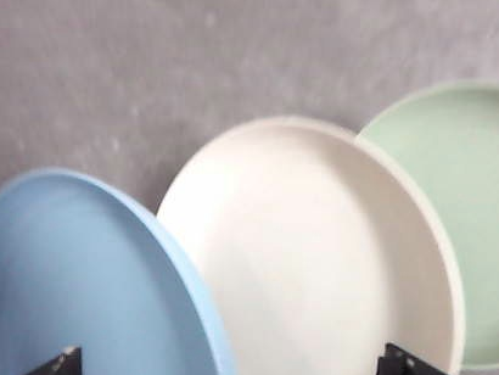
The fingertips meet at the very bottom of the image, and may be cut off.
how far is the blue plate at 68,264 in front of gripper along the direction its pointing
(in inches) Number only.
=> 5.4
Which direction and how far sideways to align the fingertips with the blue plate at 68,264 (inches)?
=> left 3.2
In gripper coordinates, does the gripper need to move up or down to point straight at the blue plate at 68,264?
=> down
